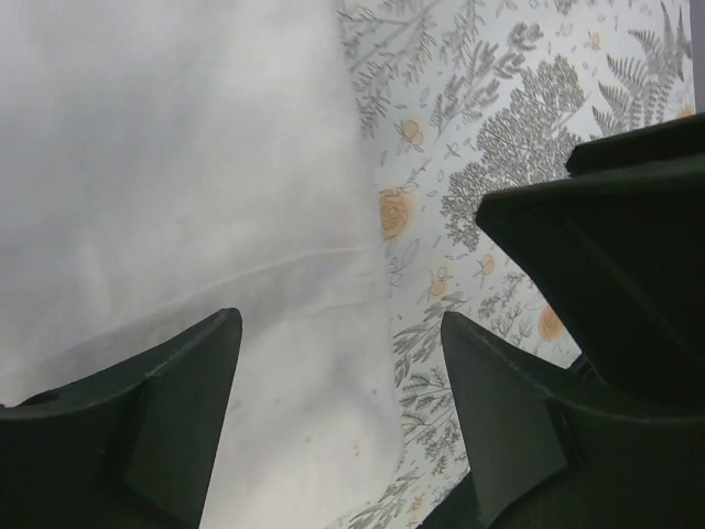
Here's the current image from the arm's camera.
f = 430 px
the spot at column 516, row 169 or the spot at column 391, row 216 farther away: The spot at column 516, row 169.
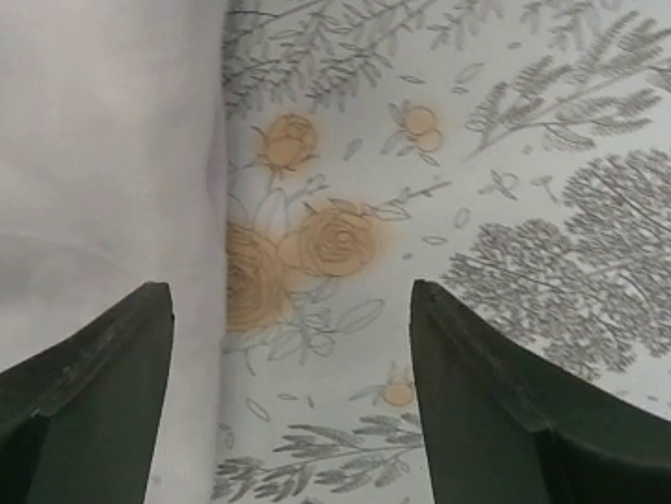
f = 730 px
the spot at column 623, row 159 or the spot at column 454, row 344 farther away: The spot at column 623, row 159.
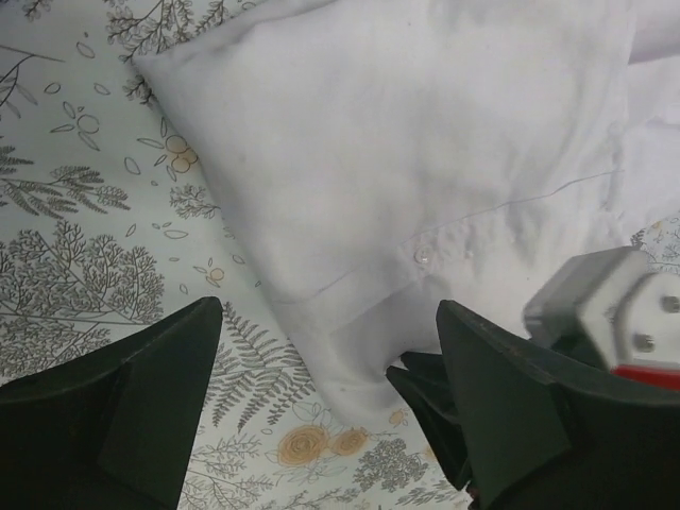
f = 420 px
the spot at column 424, row 68 or the spot at column 34, row 218 farther away: The spot at column 424, row 68.
